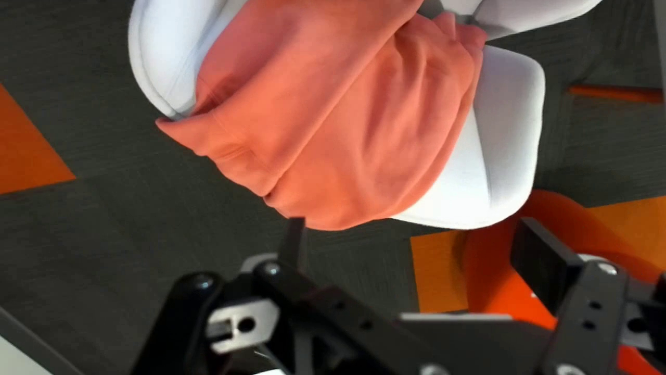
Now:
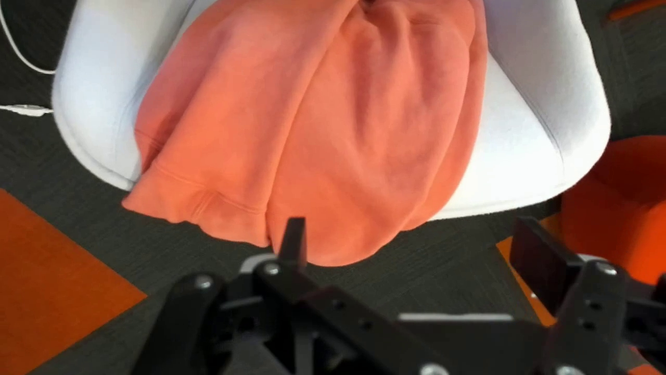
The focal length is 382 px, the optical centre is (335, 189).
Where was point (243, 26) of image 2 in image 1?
[308, 24]
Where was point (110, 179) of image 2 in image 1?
[156, 103]
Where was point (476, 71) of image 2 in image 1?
[459, 120]
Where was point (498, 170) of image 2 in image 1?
[445, 198]
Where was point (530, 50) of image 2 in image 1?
[501, 114]
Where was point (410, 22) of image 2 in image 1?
[427, 64]
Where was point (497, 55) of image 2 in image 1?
[476, 110]
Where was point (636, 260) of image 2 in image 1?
[508, 285]
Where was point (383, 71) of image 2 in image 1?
[398, 102]
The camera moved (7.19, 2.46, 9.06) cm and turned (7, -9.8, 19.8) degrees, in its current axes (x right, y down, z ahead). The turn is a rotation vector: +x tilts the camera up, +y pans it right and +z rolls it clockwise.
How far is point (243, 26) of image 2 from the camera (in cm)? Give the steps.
In image 1: (308, 24)
Lens distortion: small
With the camera's turn undone = (308, 24) rotated by (-7, 9.8, -19.8) degrees = (328, 84)
Disparity in x = 328 − 243 = 85 px
Pixels from centre = 328 − 335 = -7 px
Depth = (focal length × move right − pixels from centre × move ahead) ÷ disparity = (382 × 7.19 − (-7) × 9.06) ÷ 85 = (2746.58 − (-63.42)) ÷ 85 = 2810 ÷ 85 = 33.1 cm
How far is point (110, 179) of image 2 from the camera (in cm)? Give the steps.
In image 1: (156, 103)
Lens distortion: small
With the camera's turn undone = (156, 103) rotated by (-7, 9.8, -19.8) degrees = (222, 204)
Disparity in x = 222 − 110 = 112 px
Pixels from centre = 222 − 335 = -113 px
Depth = (focal length × move right − pixels from centre × move ahead) ÷ disparity = (382 × 7.19 − (-113) × 9.06) ÷ 112 = (2746.58 − (-1023.78)) ÷ 112 = 3770.36 ÷ 112 = 33.7 cm
